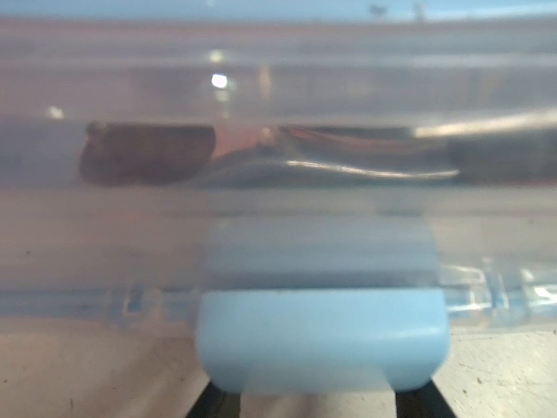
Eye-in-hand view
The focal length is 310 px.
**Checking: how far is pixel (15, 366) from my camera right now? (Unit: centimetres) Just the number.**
14.9

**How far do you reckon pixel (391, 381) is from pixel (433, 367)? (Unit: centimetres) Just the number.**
0.9

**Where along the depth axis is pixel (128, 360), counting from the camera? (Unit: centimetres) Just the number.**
14.4

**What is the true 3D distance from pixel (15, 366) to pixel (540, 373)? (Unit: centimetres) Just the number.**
22.4

